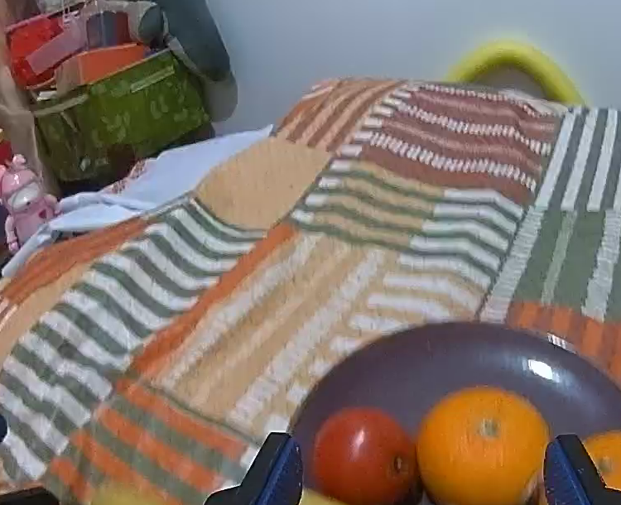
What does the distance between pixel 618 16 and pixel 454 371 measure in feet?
3.666

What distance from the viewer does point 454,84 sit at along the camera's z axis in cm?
60.1

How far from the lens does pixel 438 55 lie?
1.262 meters

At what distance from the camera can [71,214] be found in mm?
726

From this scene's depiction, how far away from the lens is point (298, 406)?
266mm

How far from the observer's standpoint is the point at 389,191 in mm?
462

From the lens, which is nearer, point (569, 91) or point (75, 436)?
point (75, 436)

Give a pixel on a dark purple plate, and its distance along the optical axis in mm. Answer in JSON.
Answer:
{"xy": [435, 362], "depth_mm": 285}

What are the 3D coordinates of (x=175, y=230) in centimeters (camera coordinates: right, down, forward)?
(-11.9, -2.1, 44.1)

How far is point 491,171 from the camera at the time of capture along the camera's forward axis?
1.502ft

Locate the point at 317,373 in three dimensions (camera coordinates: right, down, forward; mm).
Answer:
(3, 73, 306)

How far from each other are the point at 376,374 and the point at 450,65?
1.178 meters

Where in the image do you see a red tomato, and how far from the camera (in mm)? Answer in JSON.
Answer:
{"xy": [365, 459], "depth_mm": 208}

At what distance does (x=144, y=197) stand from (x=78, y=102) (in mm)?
756

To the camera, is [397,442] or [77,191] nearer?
[397,442]

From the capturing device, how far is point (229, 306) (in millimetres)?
366

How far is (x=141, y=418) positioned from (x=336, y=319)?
146 millimetres

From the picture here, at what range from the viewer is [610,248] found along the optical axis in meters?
0.349

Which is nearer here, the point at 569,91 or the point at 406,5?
the point at 569,91
